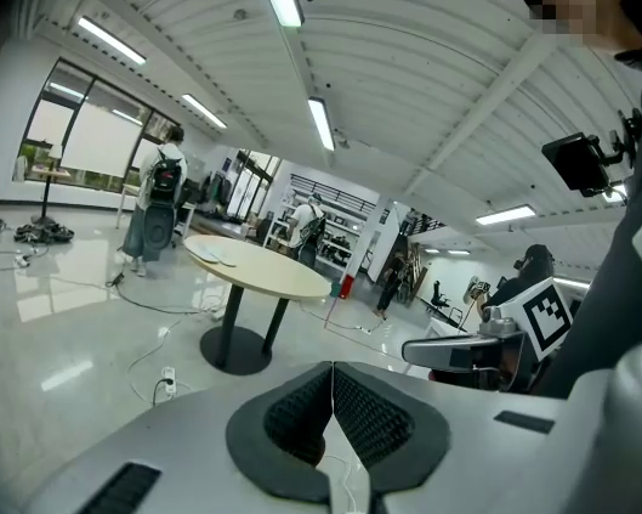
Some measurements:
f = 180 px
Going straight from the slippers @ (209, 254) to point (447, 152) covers 2.7 meters.
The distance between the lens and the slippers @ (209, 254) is 0.8 meters.
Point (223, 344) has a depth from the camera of 1.0 meters.
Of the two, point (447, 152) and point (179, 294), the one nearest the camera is point (179, 294).
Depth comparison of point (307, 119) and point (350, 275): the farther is point (350, 275).
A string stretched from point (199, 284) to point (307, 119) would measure 3.2 meters.
